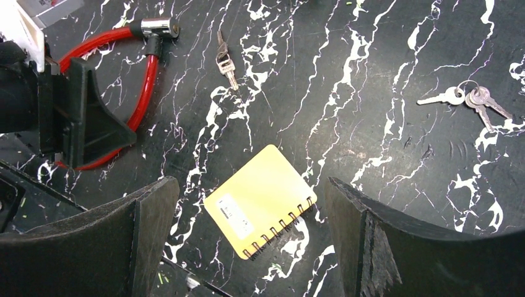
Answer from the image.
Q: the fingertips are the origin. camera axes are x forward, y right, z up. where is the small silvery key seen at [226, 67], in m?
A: [0.177, -0.036, 0.119]
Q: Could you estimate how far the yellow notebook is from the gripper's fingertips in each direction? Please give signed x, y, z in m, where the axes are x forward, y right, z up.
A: [0.141, 0.010, -0.031]
